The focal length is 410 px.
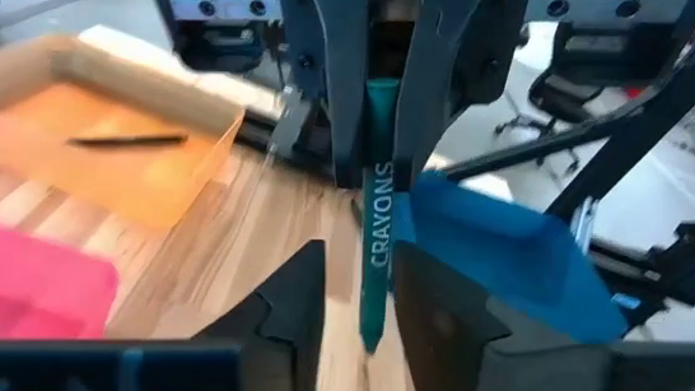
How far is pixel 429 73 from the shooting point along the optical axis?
0.114 metres

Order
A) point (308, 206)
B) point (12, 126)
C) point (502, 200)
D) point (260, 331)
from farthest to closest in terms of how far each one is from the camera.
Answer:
point (502, 200), point (308, 206), point (12, 126), point (260, 331)

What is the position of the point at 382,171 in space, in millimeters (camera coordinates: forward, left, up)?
(126, -10, 7)

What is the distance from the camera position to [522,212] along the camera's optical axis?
586 mm

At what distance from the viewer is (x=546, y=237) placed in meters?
0.591

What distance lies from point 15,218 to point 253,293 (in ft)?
1.297

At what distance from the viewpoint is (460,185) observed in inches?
22.28

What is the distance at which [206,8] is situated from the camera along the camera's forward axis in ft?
0.435

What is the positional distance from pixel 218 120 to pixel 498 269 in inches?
16.73

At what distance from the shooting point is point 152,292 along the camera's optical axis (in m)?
0.355

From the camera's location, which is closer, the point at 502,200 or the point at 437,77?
the point at 437,77

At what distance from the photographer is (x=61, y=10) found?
7.925 feet

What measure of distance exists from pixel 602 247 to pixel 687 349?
74.9cm

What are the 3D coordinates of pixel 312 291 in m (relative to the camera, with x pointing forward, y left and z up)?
(0.076, 0.007, -0.018)

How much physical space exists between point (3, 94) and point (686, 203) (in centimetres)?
388.3

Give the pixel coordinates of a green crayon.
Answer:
(376, 213)

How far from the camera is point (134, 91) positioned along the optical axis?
1.761 feet

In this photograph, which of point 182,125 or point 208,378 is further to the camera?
point 182,125
